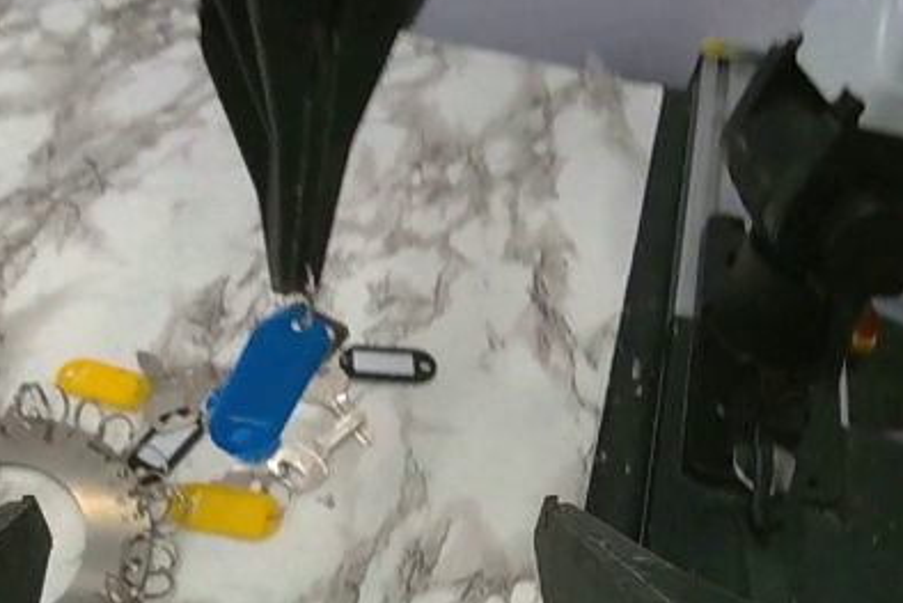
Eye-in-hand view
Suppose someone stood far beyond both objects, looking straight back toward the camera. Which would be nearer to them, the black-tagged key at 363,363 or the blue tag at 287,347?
The black-tagged key.
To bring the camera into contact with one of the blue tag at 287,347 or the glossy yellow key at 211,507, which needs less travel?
The blue tag.
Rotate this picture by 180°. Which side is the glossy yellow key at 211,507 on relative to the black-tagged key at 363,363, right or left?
Right.
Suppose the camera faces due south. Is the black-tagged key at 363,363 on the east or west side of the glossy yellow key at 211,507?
West.
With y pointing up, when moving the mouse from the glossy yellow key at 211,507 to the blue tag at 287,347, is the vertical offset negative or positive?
Positive.
